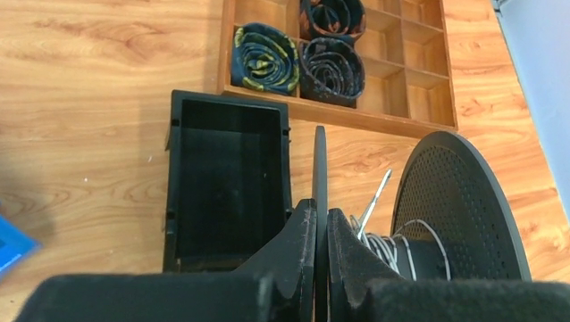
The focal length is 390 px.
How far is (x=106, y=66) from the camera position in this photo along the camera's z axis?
0.452m

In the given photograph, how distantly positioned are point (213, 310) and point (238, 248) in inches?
16.61

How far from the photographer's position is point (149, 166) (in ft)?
1.437

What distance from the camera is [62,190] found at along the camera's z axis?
40.4 cm

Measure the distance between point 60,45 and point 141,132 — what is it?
125 mm

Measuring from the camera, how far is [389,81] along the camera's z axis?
0.574 metres

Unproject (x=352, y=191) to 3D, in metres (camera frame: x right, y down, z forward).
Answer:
(0.092, 0.041, 0.516)

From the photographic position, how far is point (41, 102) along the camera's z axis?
0.420 m

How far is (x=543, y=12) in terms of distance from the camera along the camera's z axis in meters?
0.728

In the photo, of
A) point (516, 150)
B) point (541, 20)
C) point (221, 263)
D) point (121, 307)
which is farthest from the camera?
point (541, 20)

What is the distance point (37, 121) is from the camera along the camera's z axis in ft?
1.357

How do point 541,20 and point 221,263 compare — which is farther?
point 541,20

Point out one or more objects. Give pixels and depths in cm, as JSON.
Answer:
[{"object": "wooden divided tray", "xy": [427, 96], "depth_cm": 60.6}, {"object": "black open box", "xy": [225, 176], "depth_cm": 46.1}]

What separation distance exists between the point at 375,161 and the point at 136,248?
12.76 inches

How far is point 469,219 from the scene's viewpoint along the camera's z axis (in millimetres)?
165

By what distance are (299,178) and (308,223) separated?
37.5 centimetres

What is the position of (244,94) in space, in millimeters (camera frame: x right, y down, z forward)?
(-44, -75, 443)

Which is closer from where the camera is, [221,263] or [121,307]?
[121,307]
